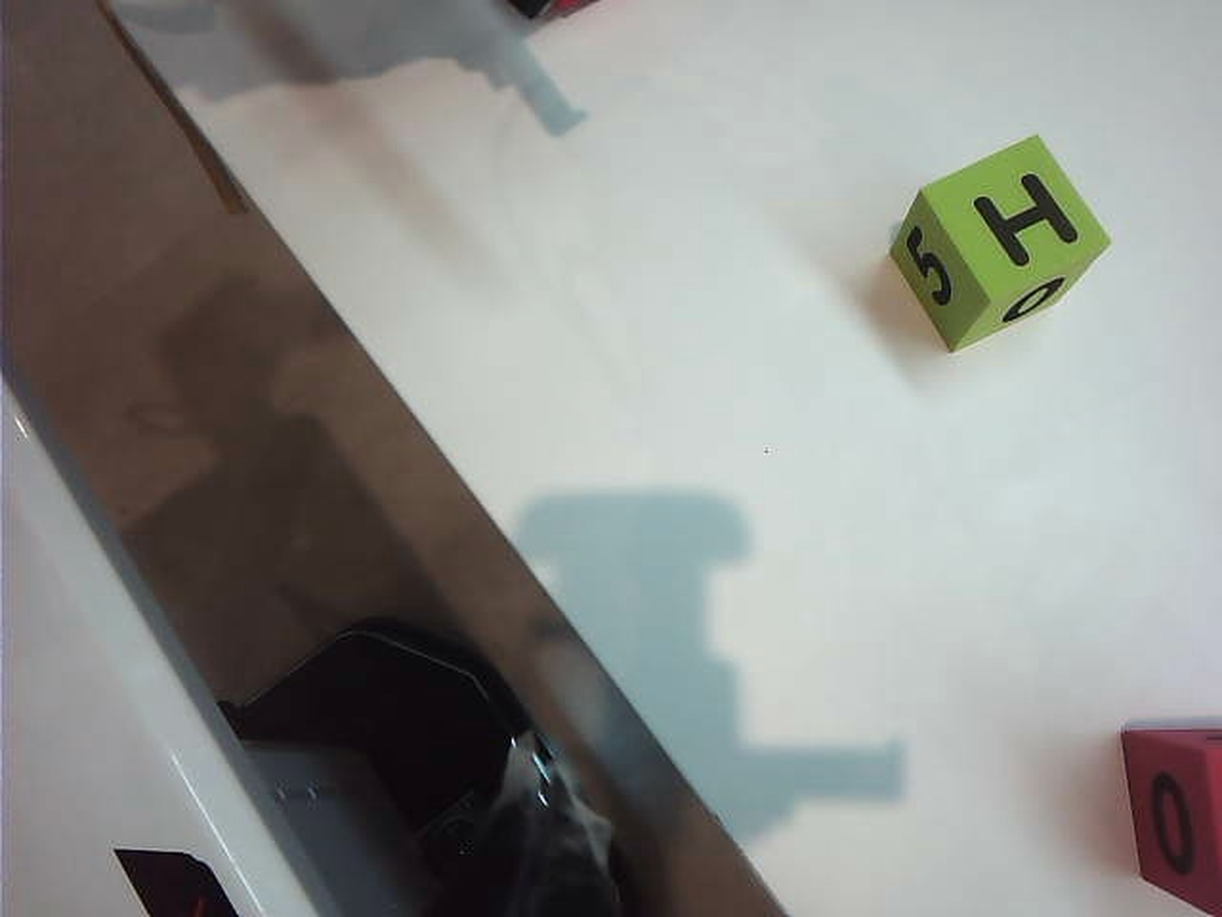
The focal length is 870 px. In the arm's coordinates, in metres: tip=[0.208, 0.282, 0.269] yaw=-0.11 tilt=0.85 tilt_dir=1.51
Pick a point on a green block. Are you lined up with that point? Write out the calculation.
Green block: at (999, 237)
Where the gripper would land, going straight down: (636, 742)
Gap right in the picture ≈ 0.130 m
Gap up in the picture ≈ 0.178 m
Picture right, in the arm's axes = (cos(yaw), sin(yaw)) = (cos(-0.11), sin(-0.11)) = (0.994, -0.110)
Picture up, in the arm's axes = (-sin(yaw), cos(yaw)) = (0.110, 0.994)
Move = gap right · picture right + gap up · picture up = 0.130 · (0.994, -0.110) + 0.178 · (0.110, 0.994) = (0.149, 0.163) m
New position = tip + move = (0.208, 0.282) + (0.149, 0.163) = (0.357, 0.445) m
Distance to move = √(0.149² + 0.163²) = 0.221 m
Lined up (within 0.02 m)? 0.221 ≥ 0.02, so no
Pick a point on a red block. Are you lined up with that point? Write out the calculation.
Red block: at (1173, 765)
Where the gripper would land, going straight down: (636, 742)
Gap right in the picture ≈ 0.177 m
Gap up in the picture ≈ -0.002 m
Picture right, in the arm's axes = (cos(yaw), sin(yaw)) = (cos(-0.11), sin(-0.11)) = (0.994, -0.110)
Picture up, in the arm's axes = (-sin(yaw), cos(yaw)) = (0.110, 0.994)
Move = gap right · picture right + gap up · picture up = 0.177 · (0.994, -0.110) + (-0.002) · (0.110, 0.994) = (0.176, -0.021) m
New position = tip + move = (0.208, 0.282) + (0.176, -0.021) = (0.384, 0.261) m
Distance to move = √(0.176² + (-0.021)²) = 0.177 m
Lined up (within 0.02 m)? 0.177 ≥ 0.02, so no
